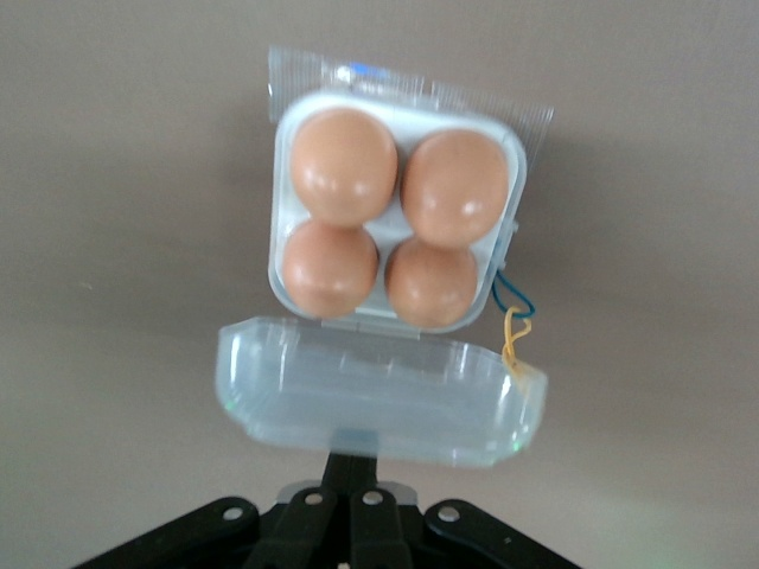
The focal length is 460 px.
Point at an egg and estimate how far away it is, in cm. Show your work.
Location: (454, 190)
Endpoints: (454, 129), (454, 247)
Size in pixels = 247 - 129 = 118 px
Physical size ≈ 4.7 cm
Depth = focal length * physical size / size in pixels = 460 * 4.7 / 118 = 18.3 cm
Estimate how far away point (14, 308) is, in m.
0.256
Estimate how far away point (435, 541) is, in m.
0.105
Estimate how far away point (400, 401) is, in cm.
20.9
